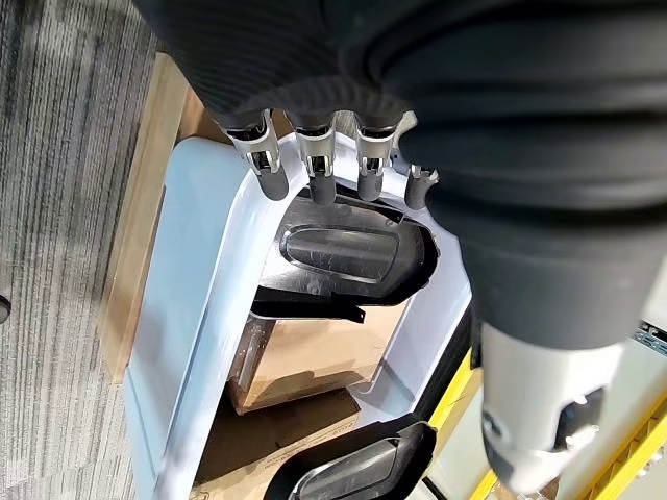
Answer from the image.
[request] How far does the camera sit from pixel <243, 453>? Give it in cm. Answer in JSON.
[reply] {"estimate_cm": 37.2}
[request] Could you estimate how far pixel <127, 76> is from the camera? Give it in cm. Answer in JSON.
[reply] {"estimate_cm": 48.9}
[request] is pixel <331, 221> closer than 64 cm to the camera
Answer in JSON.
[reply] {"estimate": true}
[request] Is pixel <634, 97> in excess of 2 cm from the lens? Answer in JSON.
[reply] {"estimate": true}
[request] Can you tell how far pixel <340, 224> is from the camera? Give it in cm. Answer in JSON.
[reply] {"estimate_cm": 36.5}
